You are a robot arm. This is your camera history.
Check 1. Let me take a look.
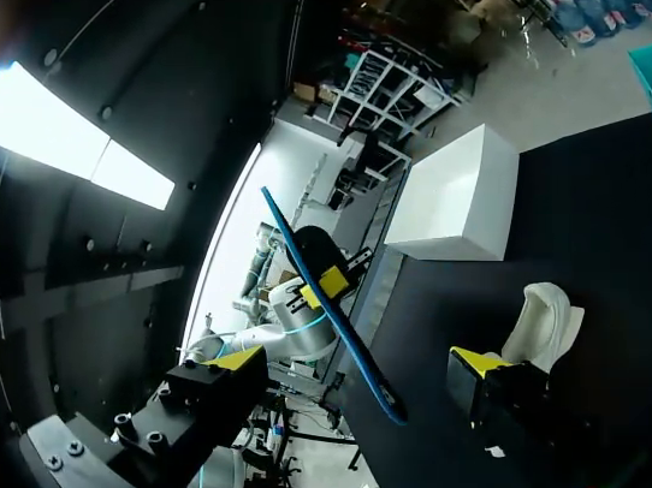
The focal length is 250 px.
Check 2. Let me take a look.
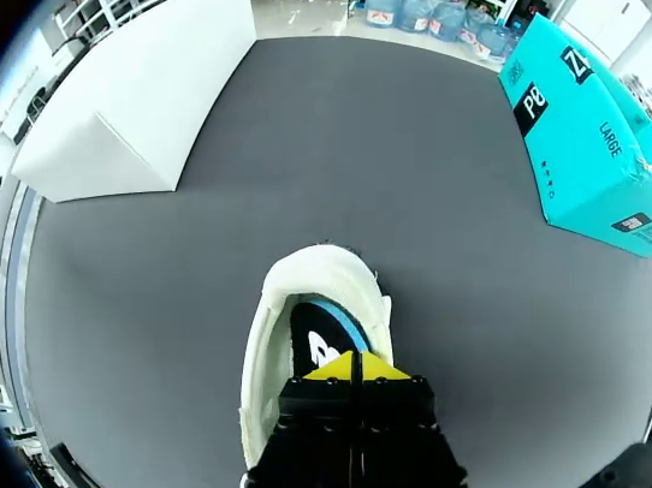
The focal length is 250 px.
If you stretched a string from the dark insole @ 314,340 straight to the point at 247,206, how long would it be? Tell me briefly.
It comes to 0.5ft.
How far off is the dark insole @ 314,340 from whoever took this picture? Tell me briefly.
That's 0.4ft.
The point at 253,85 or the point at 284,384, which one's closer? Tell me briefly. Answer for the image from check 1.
The point at 284,384 is closer.
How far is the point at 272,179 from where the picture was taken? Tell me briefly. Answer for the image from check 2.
0.8ft, roughly.
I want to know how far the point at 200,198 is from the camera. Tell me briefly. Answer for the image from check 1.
The depth is 14.9ft.
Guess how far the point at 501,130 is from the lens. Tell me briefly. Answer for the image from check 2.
Roughly 0.8ft from the viewpoint.
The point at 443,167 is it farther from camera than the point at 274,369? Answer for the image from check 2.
yep
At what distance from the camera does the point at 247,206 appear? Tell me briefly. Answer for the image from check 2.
Roughly 0.7ft.
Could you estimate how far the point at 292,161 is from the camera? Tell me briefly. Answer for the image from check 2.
Its depth is about 0.8ft.
